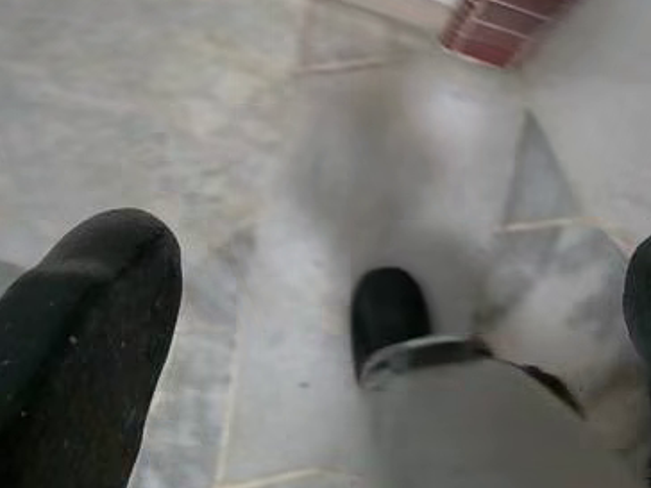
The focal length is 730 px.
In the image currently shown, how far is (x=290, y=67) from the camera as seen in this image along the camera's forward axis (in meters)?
0.657

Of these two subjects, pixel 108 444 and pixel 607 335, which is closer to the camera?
pixel 108 444

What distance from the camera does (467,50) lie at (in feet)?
2.066

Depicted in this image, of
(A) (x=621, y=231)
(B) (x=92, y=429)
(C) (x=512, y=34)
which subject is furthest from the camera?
(A) (x=621, y=231)

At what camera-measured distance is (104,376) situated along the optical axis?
2.99 inches

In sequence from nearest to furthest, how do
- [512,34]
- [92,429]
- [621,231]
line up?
[92,429] < [512,34] < [621,231]

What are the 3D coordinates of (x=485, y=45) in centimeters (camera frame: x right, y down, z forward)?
(13.4, -16.6, 59.2)

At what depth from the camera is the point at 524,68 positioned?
2.123 ft

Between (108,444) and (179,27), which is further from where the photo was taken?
(179,27)

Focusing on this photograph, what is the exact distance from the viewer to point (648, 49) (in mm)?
643

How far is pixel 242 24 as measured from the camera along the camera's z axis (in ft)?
2.161

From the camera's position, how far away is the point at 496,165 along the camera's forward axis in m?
0.652

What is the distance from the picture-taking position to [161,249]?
0.097 m

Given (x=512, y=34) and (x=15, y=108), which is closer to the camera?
(x=512, y=34)

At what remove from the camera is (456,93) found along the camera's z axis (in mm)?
651

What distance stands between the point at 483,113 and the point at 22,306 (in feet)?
2.026

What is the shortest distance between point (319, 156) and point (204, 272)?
14.8 centimetres

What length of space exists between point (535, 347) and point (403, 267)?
0.458 ft

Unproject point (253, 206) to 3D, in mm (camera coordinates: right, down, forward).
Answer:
(-65, -35, 663)

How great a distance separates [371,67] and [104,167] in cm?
26.1

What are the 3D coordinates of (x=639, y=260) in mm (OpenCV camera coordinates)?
(43, 2, 99)

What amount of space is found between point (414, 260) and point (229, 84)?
232 mm

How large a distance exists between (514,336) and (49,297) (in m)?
0.621
